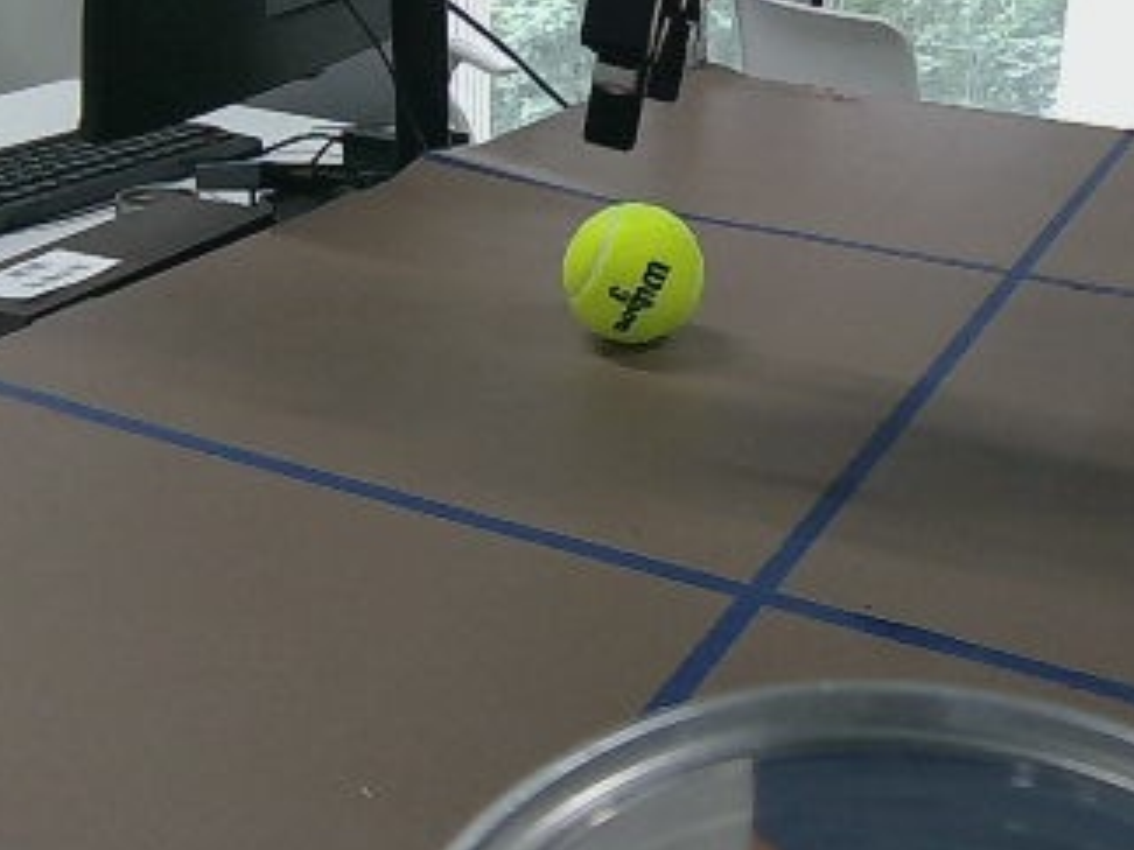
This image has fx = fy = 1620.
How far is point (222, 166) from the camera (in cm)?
125.4
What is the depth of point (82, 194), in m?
1.26
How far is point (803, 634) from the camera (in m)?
0.55
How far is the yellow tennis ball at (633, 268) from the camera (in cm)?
77.5
